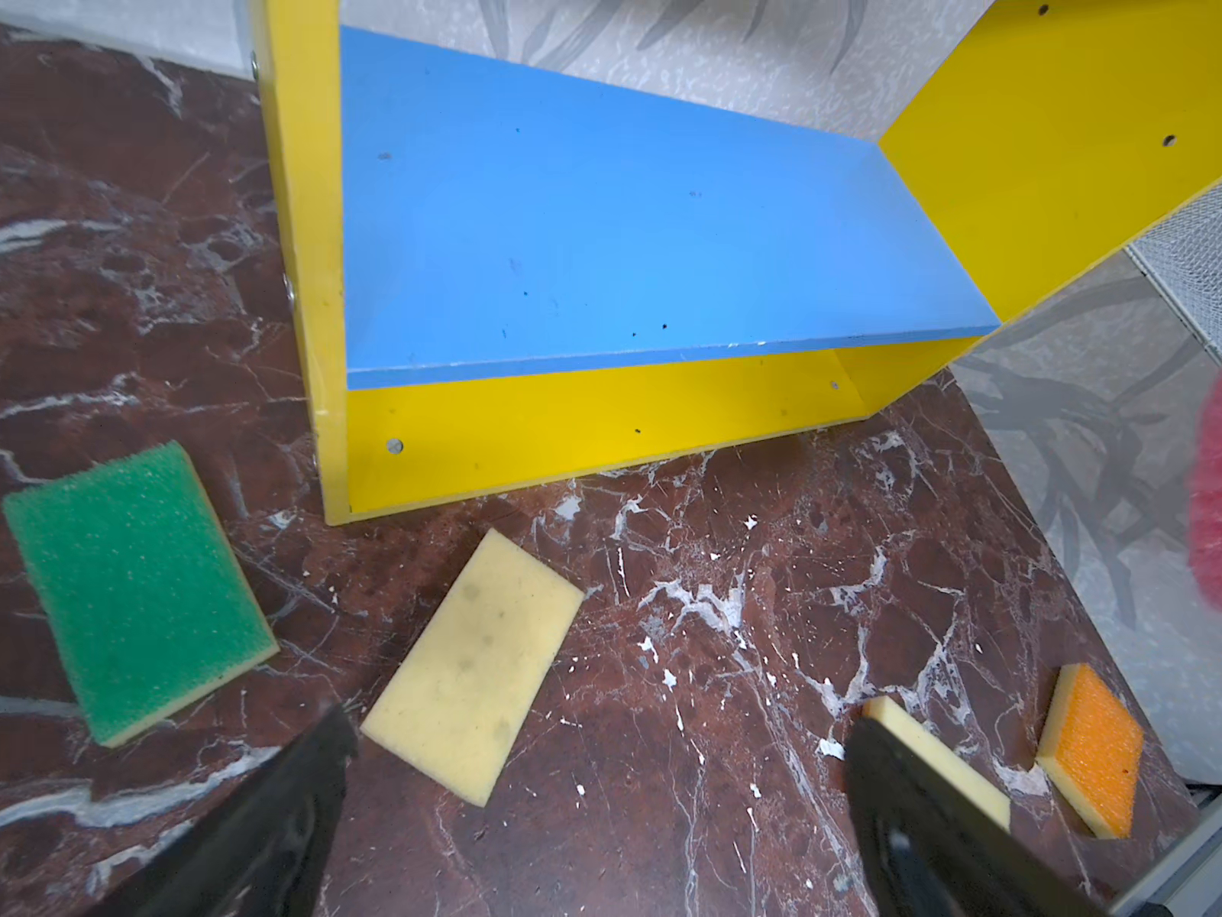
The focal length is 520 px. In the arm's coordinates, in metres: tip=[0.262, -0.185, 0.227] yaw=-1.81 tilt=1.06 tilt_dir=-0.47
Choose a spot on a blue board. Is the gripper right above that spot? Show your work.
Blue board: pixel (578, 224)
Spot straight below the gripper: (437, 778)
Gap right in the image ~ 0.021 m
Gap up in the image ~ 0.232 m
Image right, in the arm's axes = (cos(yaw), sin(yaw)) = (cos(-1.81), sin(-1.81)) = (-0.237, -0.972)
Image up, in the arm's axes = (-sin(yaw), cos(yaw)) = (0.972, -0.237)
Move = gap right * image right + gap up * image up = 0.021 * (-0.237, -0.972) + 0.232 * (0.972, -0.237) = (0.221, -0.075) m
Goal = tip + move = (0.262, -0.185) + (0.221, -0.075) = (0.483, -0.260) m
Distance to move = sqrt(0.221**2 + (-0.075)**2) = 0.233 m
Lined up (within 0.02 m)? 0.233 >= 0.02, so no
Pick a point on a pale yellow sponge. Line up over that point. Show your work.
Pale yellow sponge: pixel (446, 717)
Spot straight below the gripper: (437, 778)
Gap right in the image ~ 0.001 m
Gap up in the image ~ 0.025 m
Image right, in the arm's axes = (cos(yaw), sin(yaw)) = (cos(-1.81), sin(-1.81)) = (-0.237, -0.972)
Image up, in the arm's axes = (-sin(yaw), cos(yaw)) = (0.972, -0.237)
Move = gap right * image right + gap up * image up = 0.001 * (-0.237, -0.972) + 0.025 * (0.972, -0.237) = (0.024, -0.007) m
Goal = tip + move = (0.262, -0.185) + (0.024, -0.007) = (0.286, -0.192) m
Distance to move = sqrt(0.024**2 + (-0.007)**2) = 0.025 m
Lined up before the move (within 0.02 m)? 0.025 >= 0.02, so no
